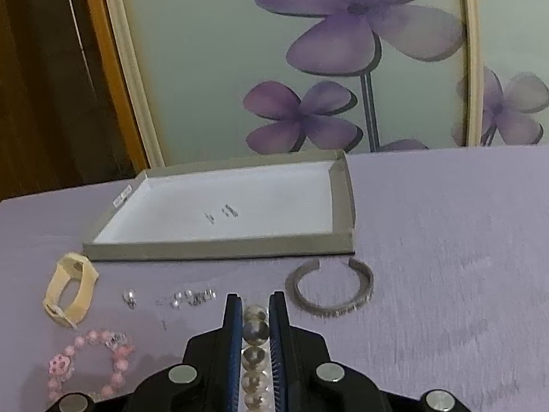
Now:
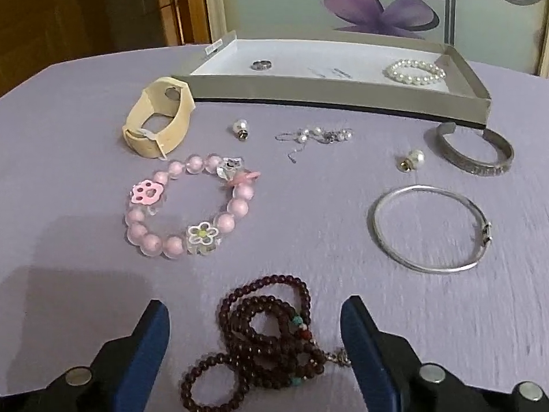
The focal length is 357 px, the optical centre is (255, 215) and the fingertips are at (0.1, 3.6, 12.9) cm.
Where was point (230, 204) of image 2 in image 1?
[112, 376]
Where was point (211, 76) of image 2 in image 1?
[109, 244]
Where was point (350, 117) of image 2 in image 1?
[222, 268]
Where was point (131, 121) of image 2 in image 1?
[51, 292]
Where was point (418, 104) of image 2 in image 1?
[285, 246]
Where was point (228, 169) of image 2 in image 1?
[113, 344]
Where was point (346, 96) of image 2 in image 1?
[219, 250]
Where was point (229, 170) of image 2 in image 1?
[113, 345]
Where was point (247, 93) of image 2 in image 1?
[141, 255]
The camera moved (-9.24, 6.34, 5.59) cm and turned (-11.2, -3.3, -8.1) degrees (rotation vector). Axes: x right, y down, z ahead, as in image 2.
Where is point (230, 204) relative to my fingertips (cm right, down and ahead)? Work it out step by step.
In image 1: (112, 376)
Lens distortion: too large to triangulate
Estimated depth ~ 19.8 cm
Right of the camera = (x - centre x) * depth / focal length = (230 - 255) * 19.8 / 357 = -1.4 cm
Down from the camera = (y - centre y) * depth / focal length = (204 - 215) * 19.8 / 357 = -0.6 cm
From the fingertips = (right, down, depth) - fingertips = (-1.4, -0.6, 19.8) - (0.1, 3.6, 12.9) = (-1.5, -4.2, 6.9) cm
Between the fingers? no
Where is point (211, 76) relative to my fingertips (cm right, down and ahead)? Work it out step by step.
In image 1: (109, 244)
Lens distortion: too large to triangulate
Estimated depth ~ 30.4 cm
Right of the camera ~ -4.0 cm
Down from the camera ~ -12.5 cm
From the fingertips = (right, down, depth) - fingertips = (-4.0, -12.5, 30.4) - (0.1, 3.6, 12.9) = (-4.1, -16.1, 17.5) cm
Between the fingers? no
